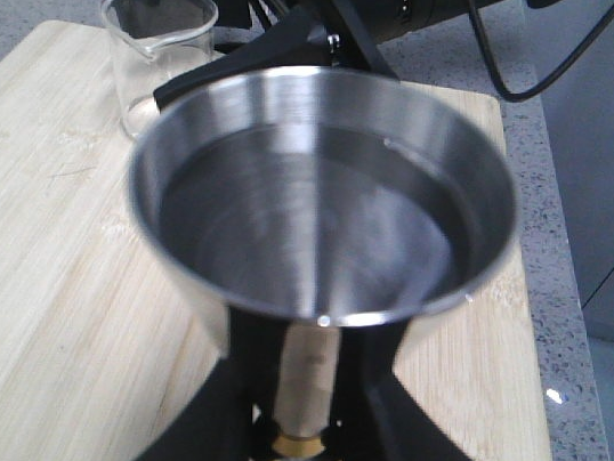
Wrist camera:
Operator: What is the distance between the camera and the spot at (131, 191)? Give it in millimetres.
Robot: 91 millimetres
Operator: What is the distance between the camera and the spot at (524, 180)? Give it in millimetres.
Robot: 310 millimetres
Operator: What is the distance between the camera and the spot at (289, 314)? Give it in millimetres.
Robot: 67 millimetres
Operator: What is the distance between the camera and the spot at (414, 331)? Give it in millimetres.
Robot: 77 millimetres
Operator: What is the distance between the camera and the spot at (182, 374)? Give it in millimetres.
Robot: 193 millimetres
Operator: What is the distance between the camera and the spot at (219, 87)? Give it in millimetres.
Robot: 107 millimetres
